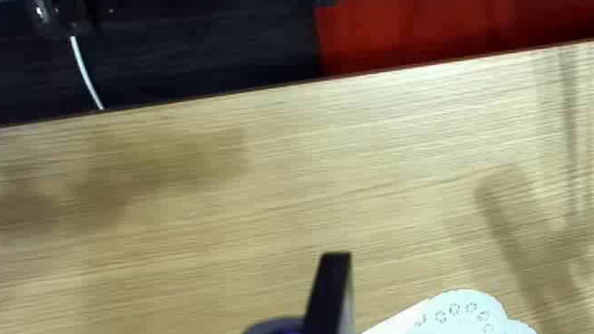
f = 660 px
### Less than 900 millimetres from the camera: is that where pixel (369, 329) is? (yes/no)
yes

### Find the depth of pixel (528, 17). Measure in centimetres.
149 centimetres

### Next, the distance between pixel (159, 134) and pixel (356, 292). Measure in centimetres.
23 centimetres

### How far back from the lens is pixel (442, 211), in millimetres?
609 millimetres

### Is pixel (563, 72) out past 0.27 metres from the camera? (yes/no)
yes

